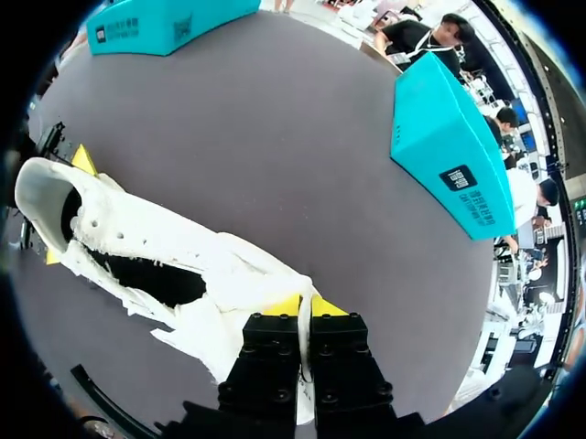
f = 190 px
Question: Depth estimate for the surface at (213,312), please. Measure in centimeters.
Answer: 11.8cm

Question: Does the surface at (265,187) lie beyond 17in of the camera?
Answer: No

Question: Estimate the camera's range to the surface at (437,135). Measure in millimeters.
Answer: 188mm

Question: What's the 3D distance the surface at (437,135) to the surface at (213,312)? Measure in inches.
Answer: 12.0in

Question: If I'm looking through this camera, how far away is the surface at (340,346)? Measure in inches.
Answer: 2.8in

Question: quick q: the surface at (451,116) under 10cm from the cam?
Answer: No

